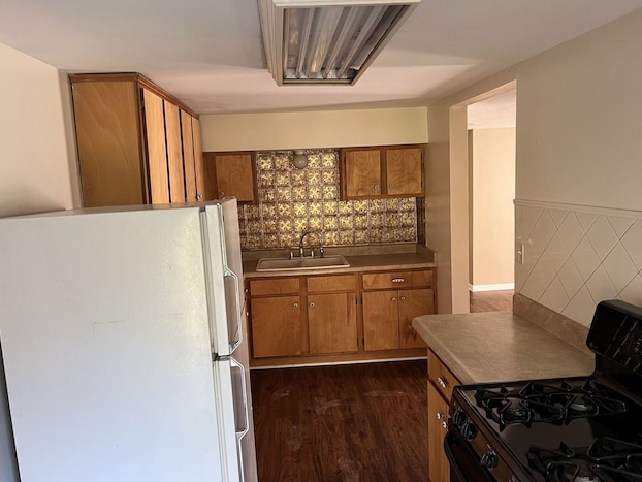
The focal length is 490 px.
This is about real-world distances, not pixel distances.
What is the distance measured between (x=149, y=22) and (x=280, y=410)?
8.71 feet

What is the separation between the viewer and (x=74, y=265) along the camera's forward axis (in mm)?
1351

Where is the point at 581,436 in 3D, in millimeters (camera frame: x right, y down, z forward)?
(733, 549, 1364)

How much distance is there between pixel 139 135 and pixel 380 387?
2.52 meters

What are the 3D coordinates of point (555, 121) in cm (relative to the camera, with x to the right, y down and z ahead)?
(103, -53, 213)

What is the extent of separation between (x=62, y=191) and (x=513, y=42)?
2.01 m

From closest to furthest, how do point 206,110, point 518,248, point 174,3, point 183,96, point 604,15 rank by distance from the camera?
point 174,3, point 604,15, point 518,248, point 183,96, point 206,110

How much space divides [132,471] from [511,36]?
2036 mm

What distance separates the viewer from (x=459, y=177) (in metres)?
3.65

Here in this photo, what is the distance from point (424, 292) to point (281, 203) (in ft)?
5.03

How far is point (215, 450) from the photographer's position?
142cm

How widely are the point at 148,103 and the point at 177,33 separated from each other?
74 cm

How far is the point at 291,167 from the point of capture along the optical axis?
4.48 m

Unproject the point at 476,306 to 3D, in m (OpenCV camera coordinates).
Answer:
(1.80, 0.75, 5.62)

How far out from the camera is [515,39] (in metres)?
1.97

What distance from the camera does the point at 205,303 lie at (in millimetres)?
1384

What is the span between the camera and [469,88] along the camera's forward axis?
314 centimetres

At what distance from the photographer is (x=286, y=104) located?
11.9ft

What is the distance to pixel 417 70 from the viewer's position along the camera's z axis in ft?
8.28

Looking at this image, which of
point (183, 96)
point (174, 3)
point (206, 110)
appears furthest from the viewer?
point (206, 110)

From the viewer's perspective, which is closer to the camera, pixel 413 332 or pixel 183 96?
pixel 183 96

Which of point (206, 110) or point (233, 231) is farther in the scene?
point (206, 110)
